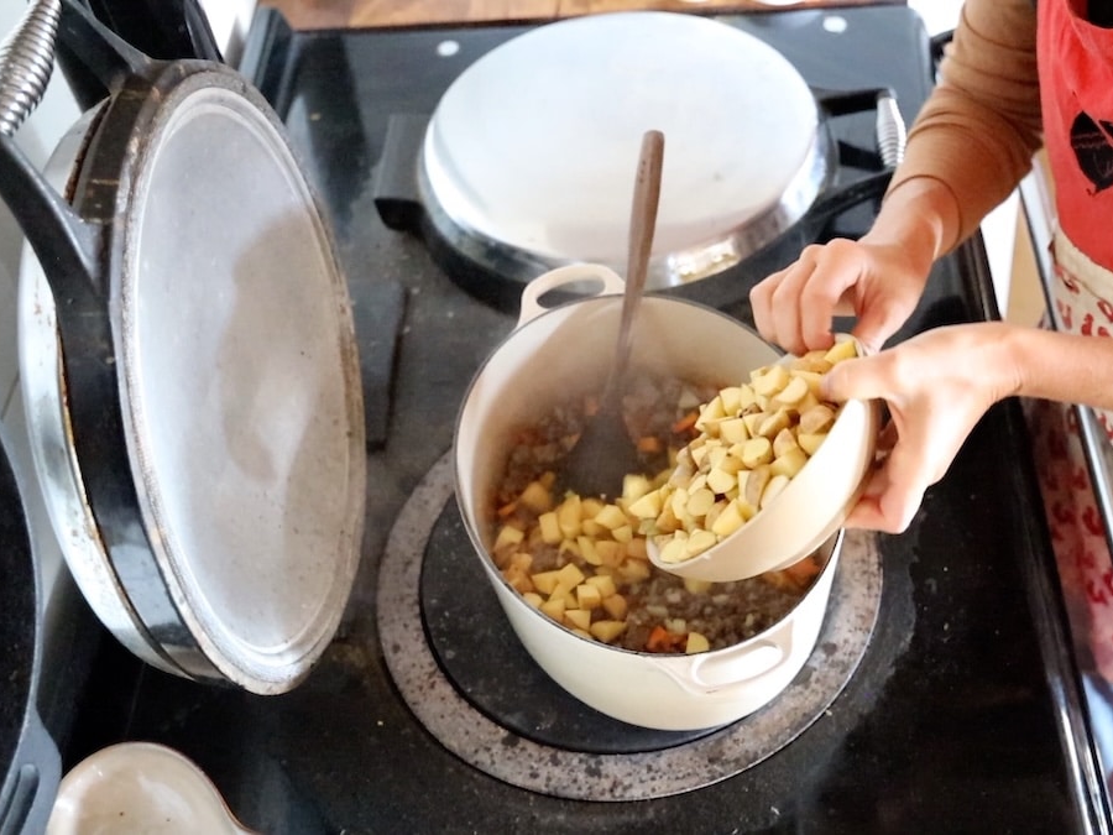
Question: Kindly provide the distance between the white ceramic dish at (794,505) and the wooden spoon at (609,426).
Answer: approx. 295 mm

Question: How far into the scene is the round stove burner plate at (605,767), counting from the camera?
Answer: approx. 1007 mm

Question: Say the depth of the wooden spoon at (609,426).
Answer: approx. 1112 mm

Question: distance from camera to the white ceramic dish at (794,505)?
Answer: approx. 845 mm

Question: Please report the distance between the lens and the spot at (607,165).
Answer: approx. 1252 mm

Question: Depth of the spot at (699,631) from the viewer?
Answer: approx. 1023 mm

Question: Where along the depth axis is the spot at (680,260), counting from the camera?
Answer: approx. 1218 mm

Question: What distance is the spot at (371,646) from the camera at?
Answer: approx. 1070 mm

